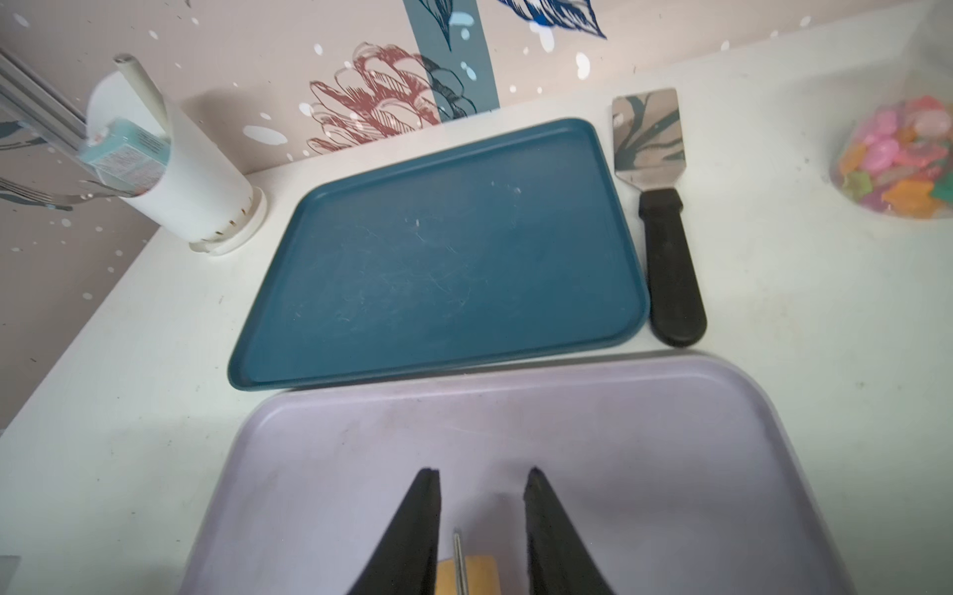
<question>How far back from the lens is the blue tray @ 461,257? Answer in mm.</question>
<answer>322 millimeters</answer>
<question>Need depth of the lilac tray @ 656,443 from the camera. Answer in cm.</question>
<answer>20.1 centimeters</answer>
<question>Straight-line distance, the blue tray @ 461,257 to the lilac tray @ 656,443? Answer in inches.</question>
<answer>8.2 inches</answer>
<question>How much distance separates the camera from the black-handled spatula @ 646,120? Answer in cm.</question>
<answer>34.7 centimeters</answer>
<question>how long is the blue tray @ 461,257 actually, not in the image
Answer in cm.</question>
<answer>38.3 centimeters</answer>
